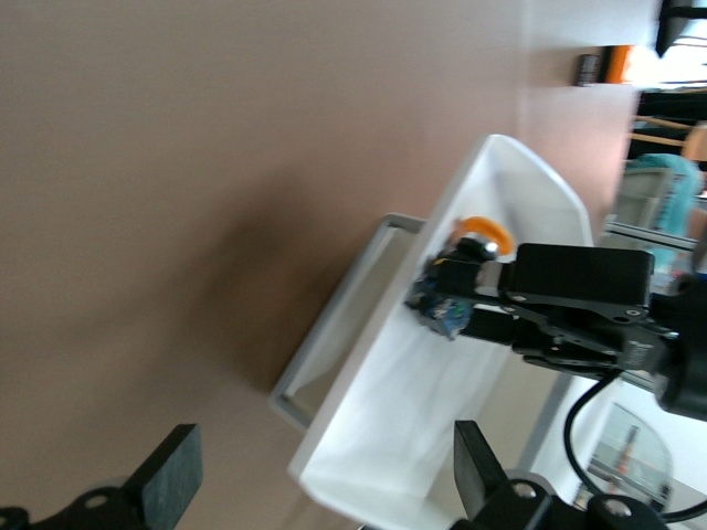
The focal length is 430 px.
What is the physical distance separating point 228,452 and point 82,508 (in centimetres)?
43.3

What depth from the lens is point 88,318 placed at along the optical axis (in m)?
0.34

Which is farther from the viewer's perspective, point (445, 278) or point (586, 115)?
point (586, 115)

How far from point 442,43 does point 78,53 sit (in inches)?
16.79

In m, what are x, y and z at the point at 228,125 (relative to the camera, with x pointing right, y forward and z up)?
(-0.114, 0.377, 0.128)

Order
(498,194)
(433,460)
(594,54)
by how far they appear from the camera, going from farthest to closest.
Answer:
1. (594,54)
2. (433,460)
3. (498,194)

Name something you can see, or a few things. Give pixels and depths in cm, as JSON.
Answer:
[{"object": "drawer", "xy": [409, 409], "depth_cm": 33.5}, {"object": "button", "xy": [485, 234], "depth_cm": 28.6}]

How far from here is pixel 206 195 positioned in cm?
38.2

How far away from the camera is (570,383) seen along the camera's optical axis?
0.36m

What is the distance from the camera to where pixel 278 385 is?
513 mm

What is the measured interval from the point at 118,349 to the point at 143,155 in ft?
0.55

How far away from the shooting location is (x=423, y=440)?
1.204ft

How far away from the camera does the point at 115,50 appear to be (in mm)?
300

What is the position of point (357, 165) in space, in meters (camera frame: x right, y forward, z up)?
(0.001, 0.507, 0.124)

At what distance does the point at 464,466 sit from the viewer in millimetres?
133

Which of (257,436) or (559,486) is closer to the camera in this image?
(559,486)

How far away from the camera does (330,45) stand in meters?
0.43

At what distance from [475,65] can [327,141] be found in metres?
0.30
